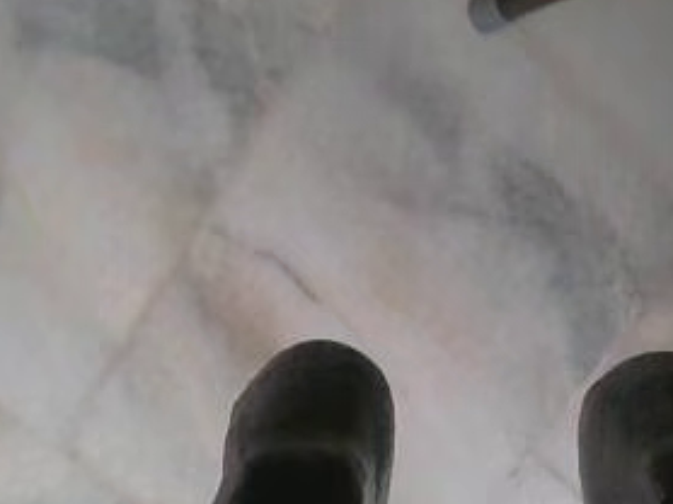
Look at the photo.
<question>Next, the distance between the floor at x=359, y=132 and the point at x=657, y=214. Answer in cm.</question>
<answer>17.8 centimeters</answer>
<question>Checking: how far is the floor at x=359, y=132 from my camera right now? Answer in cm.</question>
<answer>59.4 centimeters</answer>
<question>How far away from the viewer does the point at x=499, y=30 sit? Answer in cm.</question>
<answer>57.2 centimeters</answer>
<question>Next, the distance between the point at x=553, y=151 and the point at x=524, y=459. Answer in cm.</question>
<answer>17.9 centimeters</answer>
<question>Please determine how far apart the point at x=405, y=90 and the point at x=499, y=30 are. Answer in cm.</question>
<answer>6.3 centimeters</answer>
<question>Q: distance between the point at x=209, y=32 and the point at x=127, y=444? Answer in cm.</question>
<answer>25.6 centimeters</answer>
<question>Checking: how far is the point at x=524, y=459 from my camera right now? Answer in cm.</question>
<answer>56.8 centimeters</answer>
